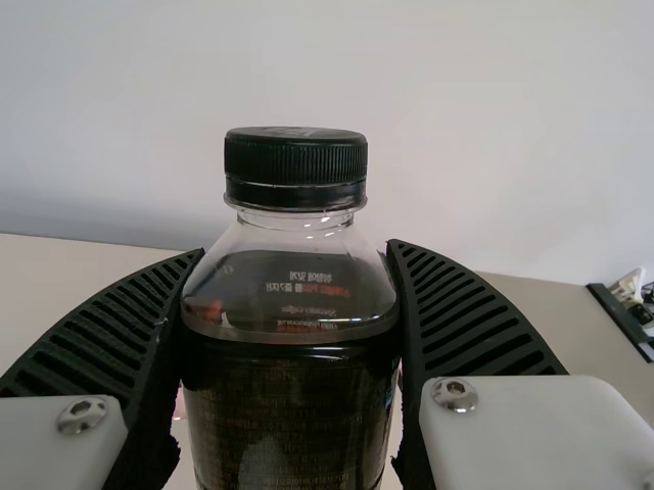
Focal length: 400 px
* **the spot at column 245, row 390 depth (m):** 0.09
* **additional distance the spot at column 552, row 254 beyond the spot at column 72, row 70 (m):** 0.59
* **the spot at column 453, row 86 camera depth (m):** 0.58
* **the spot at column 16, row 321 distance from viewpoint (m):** 0.43
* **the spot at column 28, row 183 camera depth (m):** 0.50
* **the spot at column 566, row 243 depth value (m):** 0.99
